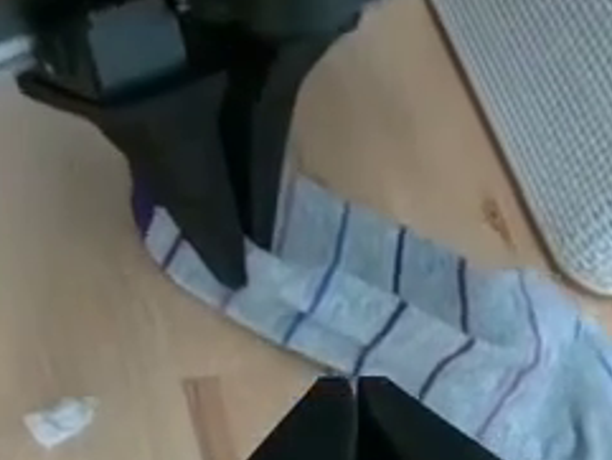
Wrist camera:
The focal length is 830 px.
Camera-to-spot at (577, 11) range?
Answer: about 10.7 inches
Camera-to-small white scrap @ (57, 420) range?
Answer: about 8.3 inches
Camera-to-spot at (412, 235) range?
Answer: about 10.8 inches
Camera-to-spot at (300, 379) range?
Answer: about 9.5 inches
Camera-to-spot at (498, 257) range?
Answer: about 11.5 inches
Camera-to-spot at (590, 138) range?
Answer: about 10.7 inches
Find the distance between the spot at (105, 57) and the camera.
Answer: about 6.4 inches
